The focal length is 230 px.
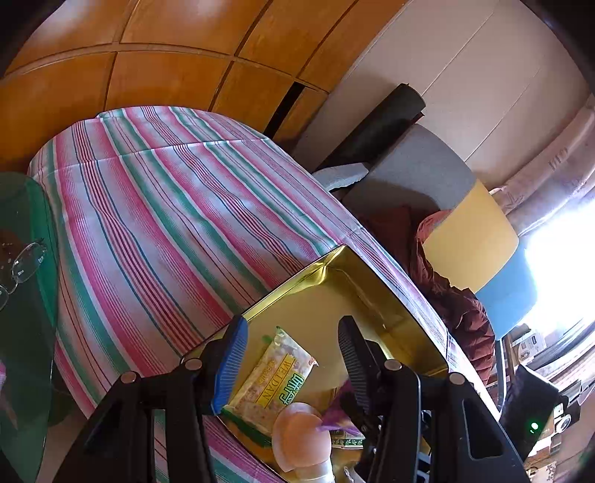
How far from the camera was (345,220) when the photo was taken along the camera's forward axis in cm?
47.1

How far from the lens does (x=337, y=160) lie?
40.05 inches

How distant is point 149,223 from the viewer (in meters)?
0.23

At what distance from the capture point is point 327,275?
0.34m

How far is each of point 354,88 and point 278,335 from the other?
52.20 inches

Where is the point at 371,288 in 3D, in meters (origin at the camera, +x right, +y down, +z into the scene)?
(0.118, 0.044, 0.327)

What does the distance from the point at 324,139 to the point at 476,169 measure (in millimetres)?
878

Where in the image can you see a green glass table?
[26,297]

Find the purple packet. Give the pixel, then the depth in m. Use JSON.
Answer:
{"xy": [338, 412], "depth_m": 0.154}

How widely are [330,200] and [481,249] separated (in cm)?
79.9

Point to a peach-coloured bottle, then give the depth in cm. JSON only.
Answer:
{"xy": [297, 435], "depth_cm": 14.5}

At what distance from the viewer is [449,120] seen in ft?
2.62

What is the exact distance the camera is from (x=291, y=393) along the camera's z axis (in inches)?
6.96

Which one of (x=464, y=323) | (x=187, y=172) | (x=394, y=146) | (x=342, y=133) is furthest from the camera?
(x=342, y=133)

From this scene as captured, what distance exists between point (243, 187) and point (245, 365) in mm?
284

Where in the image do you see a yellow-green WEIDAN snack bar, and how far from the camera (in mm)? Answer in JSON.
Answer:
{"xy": [271, 375], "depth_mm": 180}

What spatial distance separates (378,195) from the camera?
0.91 meters

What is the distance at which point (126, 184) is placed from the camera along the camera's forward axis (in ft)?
0.80

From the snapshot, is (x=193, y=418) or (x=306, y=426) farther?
(x=306, y=426)

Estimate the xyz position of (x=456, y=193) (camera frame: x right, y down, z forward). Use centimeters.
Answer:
(69.9, -28.1, 75.6)
